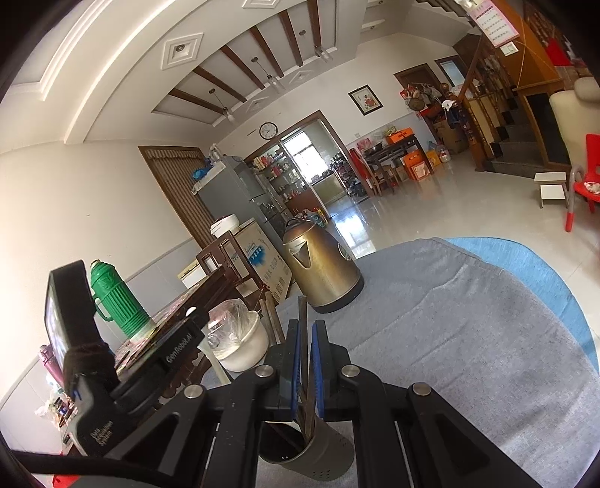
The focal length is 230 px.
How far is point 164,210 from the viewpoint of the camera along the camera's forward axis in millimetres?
2156

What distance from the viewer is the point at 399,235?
213.7cm

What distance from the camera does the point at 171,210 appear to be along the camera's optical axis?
2.272 m

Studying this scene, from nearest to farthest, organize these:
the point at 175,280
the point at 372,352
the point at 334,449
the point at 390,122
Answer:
the point at 334,449 < the point at 372,352 < the point at 175,280 < the point at 390,122

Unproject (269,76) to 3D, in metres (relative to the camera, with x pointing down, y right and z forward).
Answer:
(-2.536, -0.428, 2.320)

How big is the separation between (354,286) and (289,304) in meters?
0.280

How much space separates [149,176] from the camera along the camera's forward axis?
2108 mm

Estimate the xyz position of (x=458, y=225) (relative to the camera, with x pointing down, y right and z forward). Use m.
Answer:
(-0.341, 1.338, 1.611)

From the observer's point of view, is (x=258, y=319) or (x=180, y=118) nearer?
(x=258, y=319)

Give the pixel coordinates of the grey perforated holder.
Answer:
[311,454]

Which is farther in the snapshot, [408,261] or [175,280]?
[175,280]

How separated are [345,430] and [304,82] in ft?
16.393

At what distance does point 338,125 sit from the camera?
384.1 cm

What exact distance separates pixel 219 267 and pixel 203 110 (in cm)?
311.6

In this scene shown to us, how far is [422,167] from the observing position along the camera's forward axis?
3311mm

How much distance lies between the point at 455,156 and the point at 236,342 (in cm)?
467.7

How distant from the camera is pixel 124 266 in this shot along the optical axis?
4.802ft

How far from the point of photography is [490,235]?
4.077 feet
